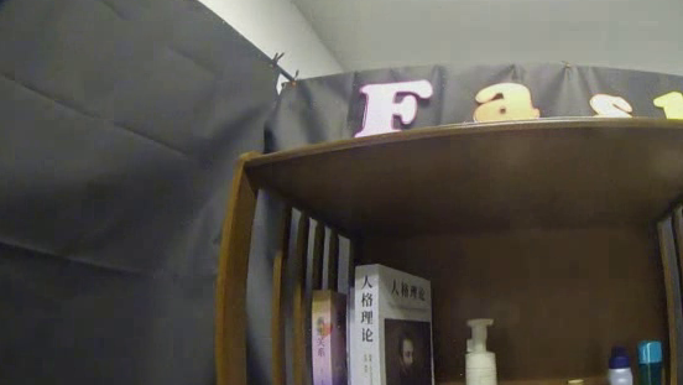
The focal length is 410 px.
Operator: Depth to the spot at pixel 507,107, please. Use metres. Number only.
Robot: 1.420
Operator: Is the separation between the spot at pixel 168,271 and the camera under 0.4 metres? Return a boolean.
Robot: false
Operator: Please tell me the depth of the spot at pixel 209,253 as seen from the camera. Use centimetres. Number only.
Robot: 107.1
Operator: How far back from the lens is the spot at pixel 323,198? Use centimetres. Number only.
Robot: 55.6
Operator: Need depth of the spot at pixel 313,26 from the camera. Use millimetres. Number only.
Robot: 2393
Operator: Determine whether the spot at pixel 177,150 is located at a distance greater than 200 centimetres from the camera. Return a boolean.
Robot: false
